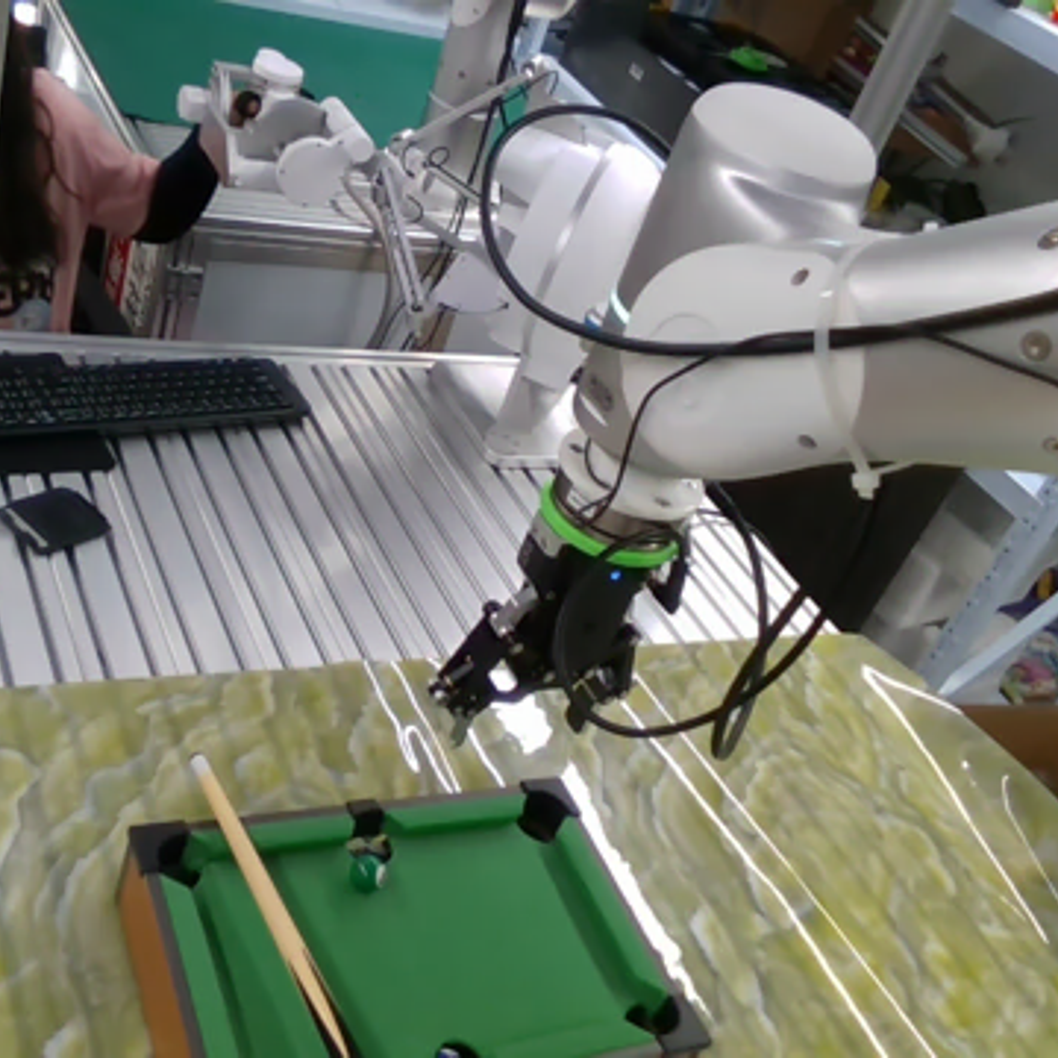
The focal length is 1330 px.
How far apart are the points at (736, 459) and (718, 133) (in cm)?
19.4
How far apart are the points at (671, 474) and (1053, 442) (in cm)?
30.0
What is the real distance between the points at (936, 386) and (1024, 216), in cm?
6.6
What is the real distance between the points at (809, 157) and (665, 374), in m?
0.149
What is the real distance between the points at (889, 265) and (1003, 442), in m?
0.077
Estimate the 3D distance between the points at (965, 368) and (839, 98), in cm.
21.6
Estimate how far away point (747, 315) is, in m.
0.527
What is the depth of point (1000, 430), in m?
0.465
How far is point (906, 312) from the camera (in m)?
0.479
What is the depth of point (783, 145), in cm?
62.8
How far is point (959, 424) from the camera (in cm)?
47.5
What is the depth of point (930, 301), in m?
0.472
